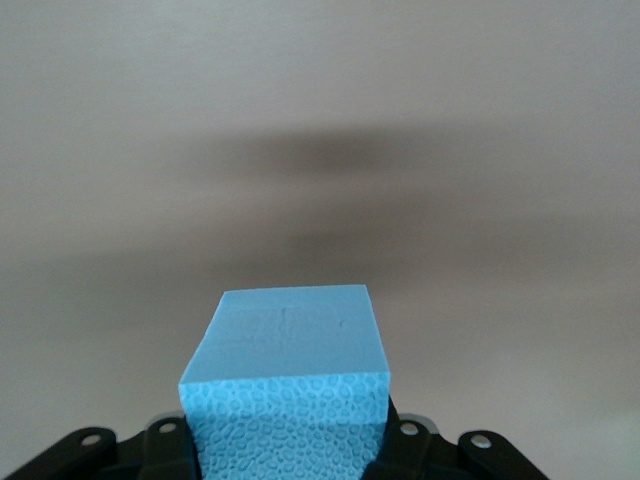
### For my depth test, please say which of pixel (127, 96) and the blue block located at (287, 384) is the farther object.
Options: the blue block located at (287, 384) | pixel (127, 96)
pixel (127, 96)

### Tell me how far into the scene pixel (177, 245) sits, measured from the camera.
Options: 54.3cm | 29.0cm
29.0cm

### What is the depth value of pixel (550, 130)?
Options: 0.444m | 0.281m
0.281m

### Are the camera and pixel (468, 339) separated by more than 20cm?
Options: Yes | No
Yes

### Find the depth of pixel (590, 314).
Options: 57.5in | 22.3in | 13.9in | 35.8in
13.9in

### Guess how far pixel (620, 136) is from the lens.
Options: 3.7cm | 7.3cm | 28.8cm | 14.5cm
28.8cm

